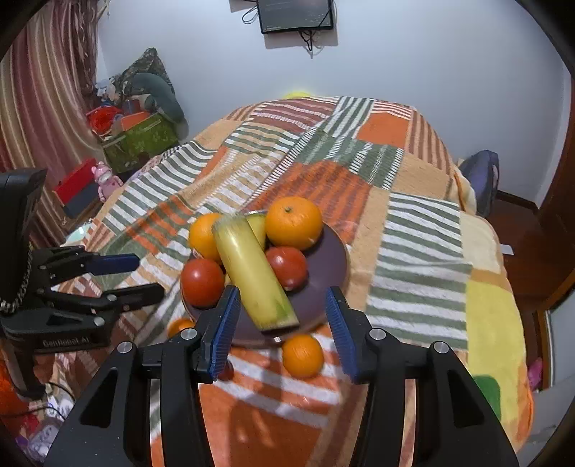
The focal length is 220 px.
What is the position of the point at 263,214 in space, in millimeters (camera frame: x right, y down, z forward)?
(-22, -31, 286)

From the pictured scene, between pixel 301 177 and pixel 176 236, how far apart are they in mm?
219

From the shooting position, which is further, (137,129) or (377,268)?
(137,129)

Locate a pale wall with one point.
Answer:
(431, 54)

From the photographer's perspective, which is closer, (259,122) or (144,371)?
(144,371)

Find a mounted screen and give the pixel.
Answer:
(296, 14)

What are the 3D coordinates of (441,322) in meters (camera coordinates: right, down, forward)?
(0.170, 0.089, 0.177)

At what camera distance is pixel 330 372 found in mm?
162

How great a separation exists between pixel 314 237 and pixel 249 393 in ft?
0.573

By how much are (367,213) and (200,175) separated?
0.340 meters

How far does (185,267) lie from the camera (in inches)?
8.35

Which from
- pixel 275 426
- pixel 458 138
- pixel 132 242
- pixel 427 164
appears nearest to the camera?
pixel 275 426

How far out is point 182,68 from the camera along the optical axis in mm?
1086

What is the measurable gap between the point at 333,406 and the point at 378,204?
26.7 centimetres

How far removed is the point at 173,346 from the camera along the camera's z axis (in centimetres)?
6.7

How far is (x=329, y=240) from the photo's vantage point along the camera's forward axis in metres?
0.259

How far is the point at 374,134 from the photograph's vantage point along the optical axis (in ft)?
1.448

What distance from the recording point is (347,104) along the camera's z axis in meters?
0.534
